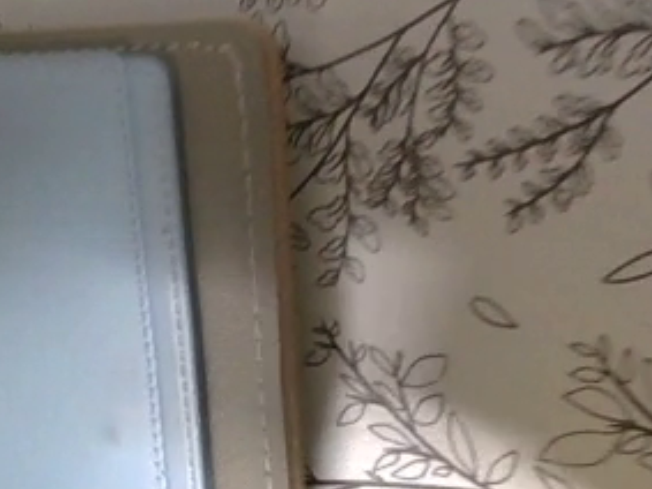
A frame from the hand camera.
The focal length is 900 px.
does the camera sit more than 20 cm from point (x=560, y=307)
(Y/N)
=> N
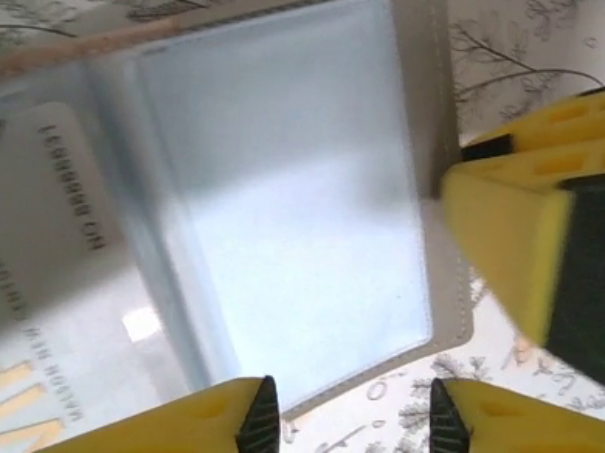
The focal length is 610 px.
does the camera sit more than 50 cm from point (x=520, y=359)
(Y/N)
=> N
